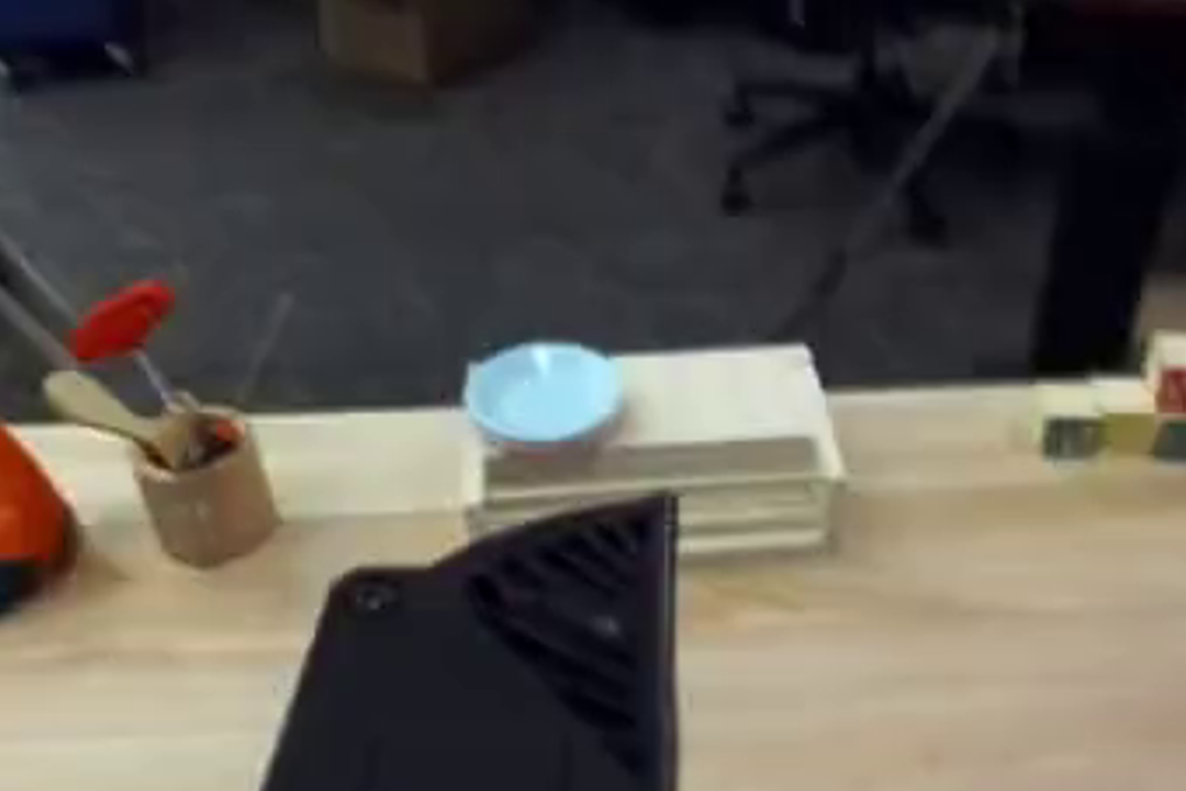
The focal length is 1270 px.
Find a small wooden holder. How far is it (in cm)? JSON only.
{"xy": [215, 519], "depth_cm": 63.0}
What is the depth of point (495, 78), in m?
3.230
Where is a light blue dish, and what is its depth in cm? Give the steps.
Pixel: (540, 397)
Edge pixels: (467, 395), (620, 395)
Apparent size = 620 - 467 = 153 px
Actual size ≈ 7.8 cm
Depth = focal length × actual size / apparent size = 1270 × 7.8 / 153 = 64.7 cm
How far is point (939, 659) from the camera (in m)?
0.594
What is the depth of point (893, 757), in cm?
55.2
